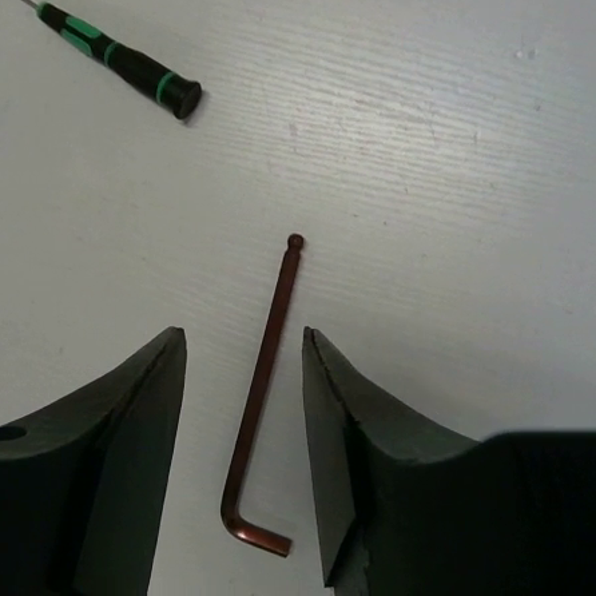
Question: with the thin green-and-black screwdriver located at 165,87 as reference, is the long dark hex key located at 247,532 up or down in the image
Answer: down

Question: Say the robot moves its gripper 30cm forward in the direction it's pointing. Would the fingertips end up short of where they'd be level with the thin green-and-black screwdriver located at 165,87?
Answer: no

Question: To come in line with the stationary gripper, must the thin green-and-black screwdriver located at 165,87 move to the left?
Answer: no

